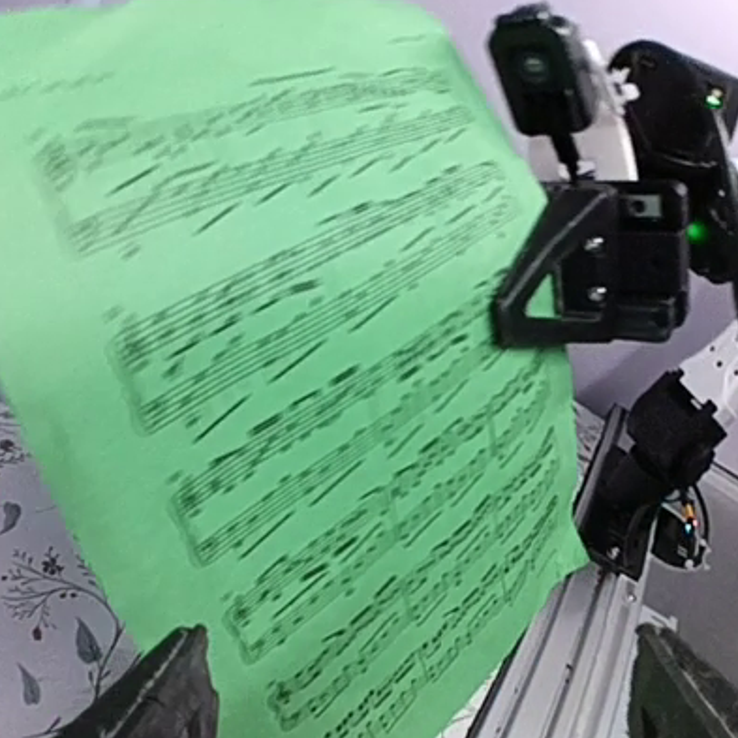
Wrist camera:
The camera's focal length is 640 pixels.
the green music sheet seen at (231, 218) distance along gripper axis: 3 in
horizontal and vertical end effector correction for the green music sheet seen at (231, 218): 2 in left, 2 in up
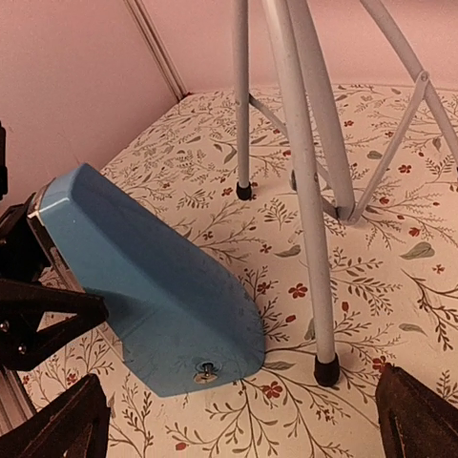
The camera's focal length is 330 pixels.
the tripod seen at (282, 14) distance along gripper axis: 4 in
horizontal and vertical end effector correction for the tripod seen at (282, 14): 1 in right, 5 in up
